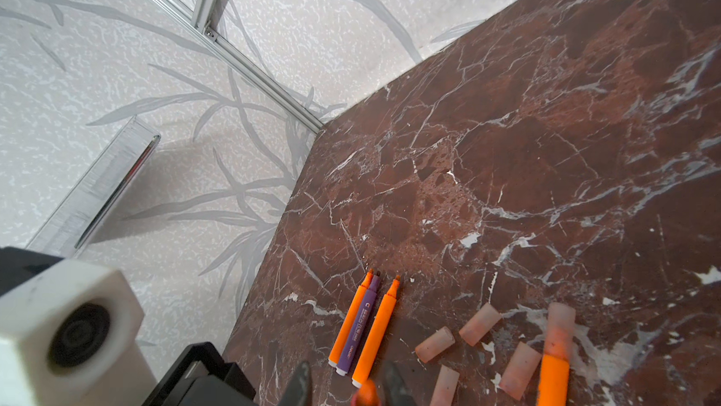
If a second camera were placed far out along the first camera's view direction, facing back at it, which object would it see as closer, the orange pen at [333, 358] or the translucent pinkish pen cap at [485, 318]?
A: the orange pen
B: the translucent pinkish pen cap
A
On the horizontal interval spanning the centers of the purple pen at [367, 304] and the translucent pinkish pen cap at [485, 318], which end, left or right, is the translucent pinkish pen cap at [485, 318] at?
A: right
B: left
A
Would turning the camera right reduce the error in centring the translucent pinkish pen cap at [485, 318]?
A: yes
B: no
A
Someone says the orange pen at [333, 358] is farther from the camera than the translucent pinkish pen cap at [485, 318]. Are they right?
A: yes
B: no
A
